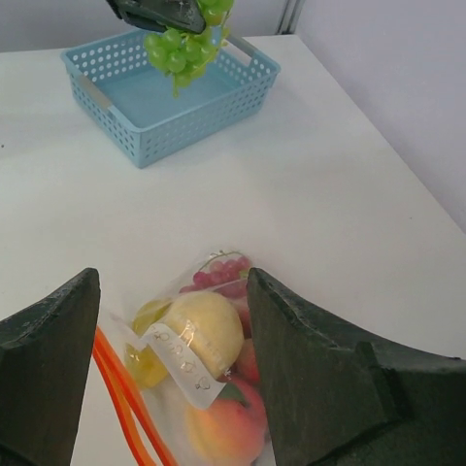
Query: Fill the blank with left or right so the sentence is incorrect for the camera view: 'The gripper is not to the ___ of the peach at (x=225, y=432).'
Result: Left
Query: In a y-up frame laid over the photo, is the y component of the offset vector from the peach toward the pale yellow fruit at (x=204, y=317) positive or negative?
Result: Positive
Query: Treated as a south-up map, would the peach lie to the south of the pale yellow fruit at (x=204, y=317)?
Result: No
